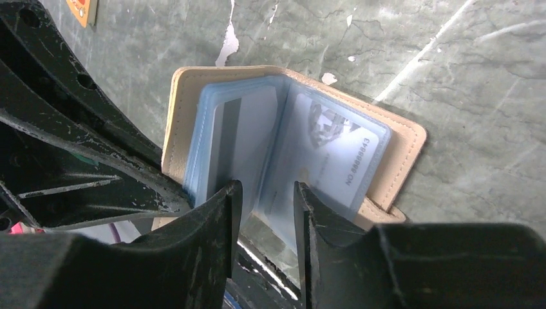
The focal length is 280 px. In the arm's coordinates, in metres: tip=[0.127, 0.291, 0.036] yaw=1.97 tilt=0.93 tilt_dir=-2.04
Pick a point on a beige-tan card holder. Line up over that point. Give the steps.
Beige-tan card holder: at (192, 77)
Where the gripper would land: (289, 180)
Gap right in the picture ≈ 0.000 m
Gap up in the picture ≈ 0.056 m
Picture right, in the arm's axes = (cos(yaw), sin(yaw)) = (cos(1.97), sin(1.97)) = (-0.389, 0.921)
Picture up, in the arm's axes = (-sin(yaw), cos(yaw)) = (-0.921, -0.389)
Move = gap right * picture right + gap up * picture up = 0.000 * (-0.389, 0.921) + 0.056 * (-0.921, -0.389) = (-0.052, -0.022) m
Goal = tip + move = (0.127, 0.291) + (-0.052, -0.022) = (0.075, 0.269) m
Length of the move = sqrt((-0.052)^2 + (-0.022)^2) = 0.056 m
Lined up before the move (within 0.02 m)? 0.056 >= 0.02, so no
